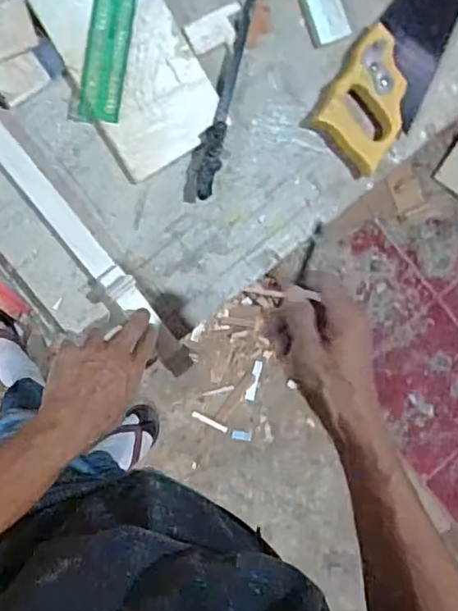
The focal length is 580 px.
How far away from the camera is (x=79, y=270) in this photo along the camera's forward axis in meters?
0.646

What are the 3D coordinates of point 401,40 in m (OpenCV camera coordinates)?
(0.197, -0.313, 0.763)

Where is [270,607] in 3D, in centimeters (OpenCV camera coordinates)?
(2.2, 17.3, 33.2)

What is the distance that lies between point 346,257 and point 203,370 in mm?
415

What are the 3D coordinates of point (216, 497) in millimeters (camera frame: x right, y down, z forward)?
(-36, 468, 1402)

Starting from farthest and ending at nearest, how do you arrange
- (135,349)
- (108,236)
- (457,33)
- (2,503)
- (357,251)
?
(357,251), (457,33), (108,236), (135,349), (2,503)

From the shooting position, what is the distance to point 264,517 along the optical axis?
1.409 meters

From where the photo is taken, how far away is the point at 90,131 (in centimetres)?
65.4

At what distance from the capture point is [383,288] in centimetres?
140.5

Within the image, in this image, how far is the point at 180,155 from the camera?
670 mm

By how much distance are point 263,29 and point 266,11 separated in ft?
0.069

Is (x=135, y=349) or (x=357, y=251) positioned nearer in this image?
(x=135, y=349)

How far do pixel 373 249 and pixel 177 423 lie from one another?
600 millimetres

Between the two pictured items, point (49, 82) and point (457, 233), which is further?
point (457, 233)

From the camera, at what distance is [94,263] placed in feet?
2.111

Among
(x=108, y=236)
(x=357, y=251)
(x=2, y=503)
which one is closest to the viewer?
(x=2, y=503)

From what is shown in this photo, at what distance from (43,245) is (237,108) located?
0.899 ft

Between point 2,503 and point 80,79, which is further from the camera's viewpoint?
point 80,79

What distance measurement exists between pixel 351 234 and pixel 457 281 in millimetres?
275

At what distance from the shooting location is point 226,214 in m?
0.697

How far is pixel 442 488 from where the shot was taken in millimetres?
1414

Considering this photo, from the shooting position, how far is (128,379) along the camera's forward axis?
55.2 centimetres

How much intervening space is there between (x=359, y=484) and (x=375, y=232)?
3.350 feet
